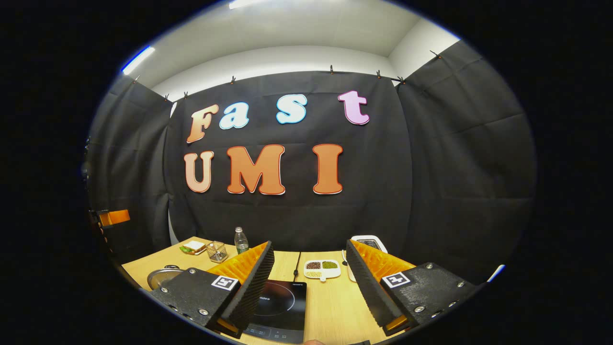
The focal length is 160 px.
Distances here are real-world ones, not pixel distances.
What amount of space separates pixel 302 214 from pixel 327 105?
0.753 m

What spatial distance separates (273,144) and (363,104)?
0.645 meters

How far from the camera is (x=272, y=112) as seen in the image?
33.28 inches

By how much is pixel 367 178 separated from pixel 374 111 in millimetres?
501

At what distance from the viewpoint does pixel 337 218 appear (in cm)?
82.0

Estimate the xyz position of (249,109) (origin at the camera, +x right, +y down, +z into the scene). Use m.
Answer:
(-0.375, -0.495, 0.850)

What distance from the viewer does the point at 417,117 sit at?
0.730 metres

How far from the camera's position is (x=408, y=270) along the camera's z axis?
0.061m

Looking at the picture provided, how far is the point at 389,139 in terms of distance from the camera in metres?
0.821

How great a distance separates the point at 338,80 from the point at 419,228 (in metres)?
1.218

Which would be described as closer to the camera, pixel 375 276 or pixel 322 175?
pixel 375 276

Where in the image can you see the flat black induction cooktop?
[280, 306]

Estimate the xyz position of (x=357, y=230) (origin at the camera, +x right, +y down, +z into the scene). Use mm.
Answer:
(293, 366, 817)

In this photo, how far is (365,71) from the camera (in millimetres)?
914

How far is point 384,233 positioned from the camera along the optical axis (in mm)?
807

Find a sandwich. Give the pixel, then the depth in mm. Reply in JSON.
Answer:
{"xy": [193, 247], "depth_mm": 572}

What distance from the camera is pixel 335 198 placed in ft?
2.703

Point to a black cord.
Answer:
(296, 270)

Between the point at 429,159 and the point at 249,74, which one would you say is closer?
the point at 429,159

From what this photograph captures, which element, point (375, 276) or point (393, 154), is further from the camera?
point (393, 154)
